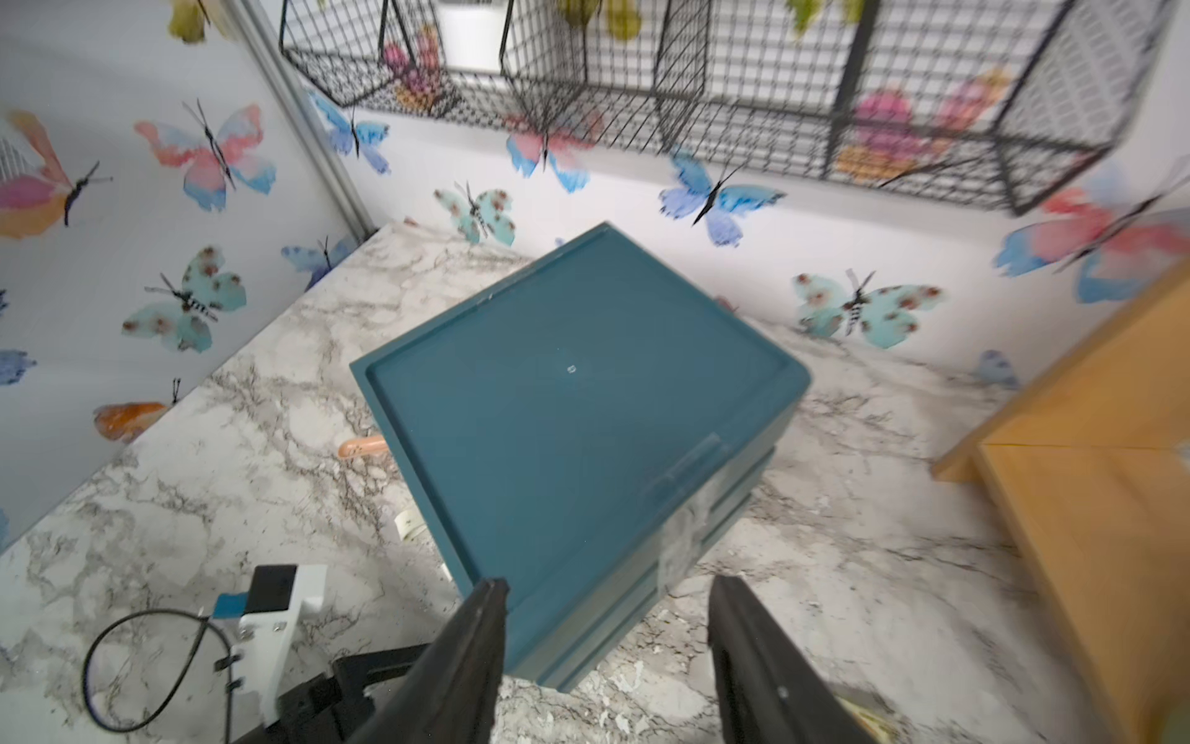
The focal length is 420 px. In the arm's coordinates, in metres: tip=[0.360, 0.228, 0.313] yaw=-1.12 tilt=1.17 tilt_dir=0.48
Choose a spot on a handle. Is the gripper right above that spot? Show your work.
Handle: at (369, 445)
Spot straight below the gripper: (617, 709)
Offset right in the picture ≈ -0.270 m
Offset up in the picture ≈ 0.212 m
Picture right, in the arm's axes = (cos(yaw), sin(yaw)) = (cos(-1.12), sin(-1.12)) = (0.436, -0.900)
Picture up, in the arm's axes = (-sin(yaw), cos(yaw)) = (0.900, 0.436)
Move = offset right × picture right + offset up × picture up = -0.270 × (0.436, -0.900) + 0.212 × (0.900, 0.436) = (0.073, 0.335) m
New position = tip + move = (0.360, 0.228) + (0.073, 0.335) = (0.433, 0.563) m
Length of the move = √(0.073² + 0.335²) = 0.343 m
Lined up (within 0.02 m)? 0.343 ≥ 0.02, so no
